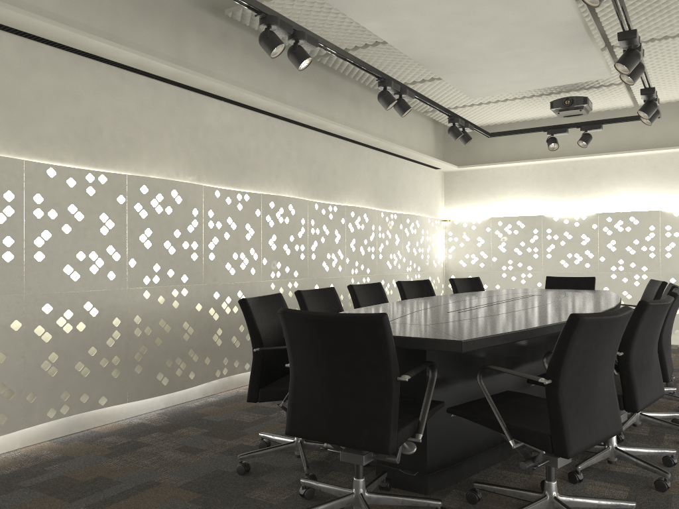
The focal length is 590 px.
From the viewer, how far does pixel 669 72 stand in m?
5.01

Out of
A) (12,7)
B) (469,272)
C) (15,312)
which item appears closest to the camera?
(12,7)

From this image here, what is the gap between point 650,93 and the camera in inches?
155

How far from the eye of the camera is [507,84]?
13.7 ft

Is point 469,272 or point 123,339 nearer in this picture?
point 123,339

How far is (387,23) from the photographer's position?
3.07m

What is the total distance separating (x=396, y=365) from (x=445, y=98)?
443cm

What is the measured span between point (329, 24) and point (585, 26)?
5.34 feet

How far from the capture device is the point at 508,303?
3.42 metres

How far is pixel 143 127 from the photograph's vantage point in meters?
3.53

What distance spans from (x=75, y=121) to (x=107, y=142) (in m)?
0.21

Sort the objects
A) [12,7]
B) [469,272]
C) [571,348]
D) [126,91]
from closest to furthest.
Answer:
[571,348], [12,7], [126,91], [469,272]

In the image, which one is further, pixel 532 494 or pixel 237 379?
pixel 237 379

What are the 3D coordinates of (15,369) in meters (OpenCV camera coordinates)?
(-1.55, 0.55, 2.81)

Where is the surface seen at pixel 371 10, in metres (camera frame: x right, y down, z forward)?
(0.16, -1.21, 2.92)

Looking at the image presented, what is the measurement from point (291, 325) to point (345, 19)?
2594mm

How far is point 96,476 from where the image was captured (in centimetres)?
250

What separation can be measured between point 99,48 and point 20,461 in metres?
2.06

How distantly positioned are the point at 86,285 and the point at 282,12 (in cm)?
207

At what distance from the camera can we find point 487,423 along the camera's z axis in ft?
6.54

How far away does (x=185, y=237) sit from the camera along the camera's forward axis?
3729mm

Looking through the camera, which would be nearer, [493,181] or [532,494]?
[532,494]

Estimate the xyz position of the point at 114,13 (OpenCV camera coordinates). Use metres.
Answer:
(-1.29, -1.38, 3.36)
